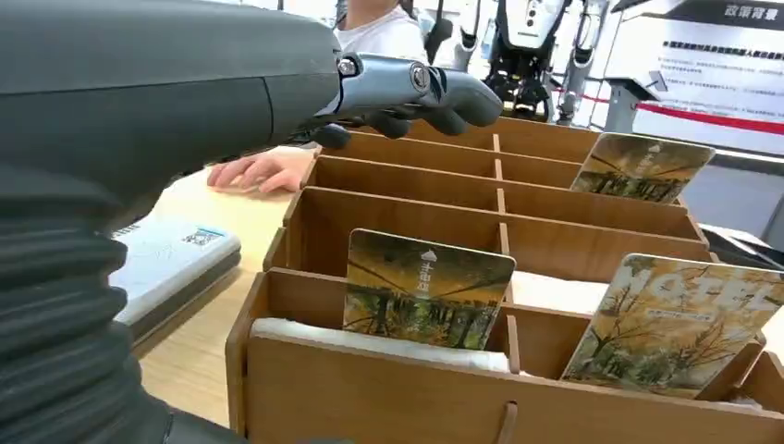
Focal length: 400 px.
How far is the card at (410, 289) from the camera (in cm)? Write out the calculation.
True span ≈ 4.9 cm
Edges: (348, 278), (498, 306)
Apparent span = sqrt((498 - 348)^2 + (306 - 278)^2) = 153 px
Depth = focal length * true span / apparent span = 400 * 4.9 / 153 = 12.8 cm
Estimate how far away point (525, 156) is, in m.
0.215
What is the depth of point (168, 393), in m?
0.182
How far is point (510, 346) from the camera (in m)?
0.134
